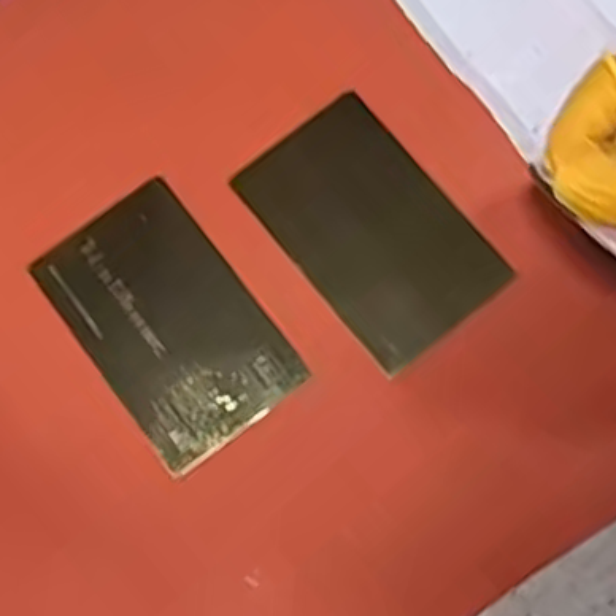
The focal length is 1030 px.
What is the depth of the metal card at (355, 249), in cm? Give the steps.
Edge pixels: (287, 134), (456, 325)
Actual size ~ 8.2 cm
Size in pixels = sqrt((456 - 287)**2 + (325 - 134)**2) = 255 px
Depth = focal length * actual size / size in pixels = 1030 * 8.2 / 255 = 33.1 cm
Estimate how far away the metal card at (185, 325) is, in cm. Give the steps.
Edge pixels: (96, 217), (246, 428)
Actual size ~ 8.2 cm
Size in pixels = sqrt((246 - 96)**2 + (428 - 217)**2) = 259 px
Depth = focal length * actual size / size in pixels = 1030 * 8.2 / 259 = 32.6 cm
